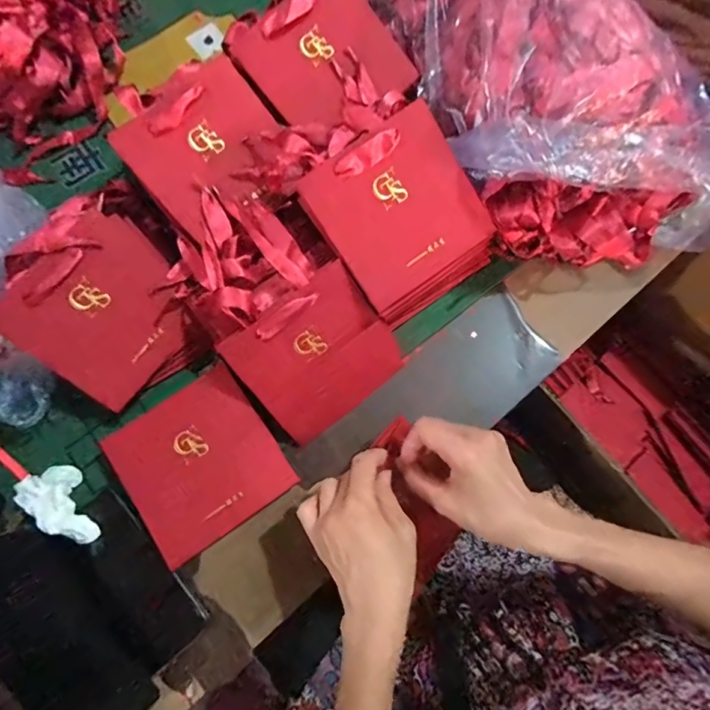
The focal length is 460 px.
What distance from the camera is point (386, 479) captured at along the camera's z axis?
0.402m

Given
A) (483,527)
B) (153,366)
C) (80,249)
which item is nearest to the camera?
(483,527)

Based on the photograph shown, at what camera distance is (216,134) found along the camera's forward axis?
44.9cm

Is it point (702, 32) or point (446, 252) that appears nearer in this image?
point (446, 252)

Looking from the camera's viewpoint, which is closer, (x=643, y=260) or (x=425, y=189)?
(x=425, y=189)

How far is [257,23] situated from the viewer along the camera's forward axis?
1.494ft

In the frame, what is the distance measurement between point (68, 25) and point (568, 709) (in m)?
0.828

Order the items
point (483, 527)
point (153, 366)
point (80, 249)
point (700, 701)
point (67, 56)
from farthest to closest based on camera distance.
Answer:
point (67, 56)
point (153, 366)
point (80, 249)
point (483, 527)
point (700, 701)

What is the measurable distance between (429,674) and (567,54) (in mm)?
589

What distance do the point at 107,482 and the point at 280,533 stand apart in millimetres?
189

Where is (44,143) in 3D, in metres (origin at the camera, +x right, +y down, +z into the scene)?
(-0.379, -0.259, 0.565)

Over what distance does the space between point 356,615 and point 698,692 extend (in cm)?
21.1

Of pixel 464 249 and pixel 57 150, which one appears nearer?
pixel 464 249

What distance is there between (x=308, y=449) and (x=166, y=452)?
13.6 centimetres

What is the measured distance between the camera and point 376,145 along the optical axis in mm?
412

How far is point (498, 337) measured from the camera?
49.7 centimetres

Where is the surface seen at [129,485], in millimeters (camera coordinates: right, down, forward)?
(-212, 123, 434)

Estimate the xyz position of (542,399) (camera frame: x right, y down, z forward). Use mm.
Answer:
(233, 55, 575)

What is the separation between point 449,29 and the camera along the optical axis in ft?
1.510

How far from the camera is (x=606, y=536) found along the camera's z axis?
36.3 centimetres

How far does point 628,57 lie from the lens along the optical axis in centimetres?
40.4

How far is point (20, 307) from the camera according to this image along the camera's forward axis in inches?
16.31

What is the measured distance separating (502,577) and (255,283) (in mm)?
406
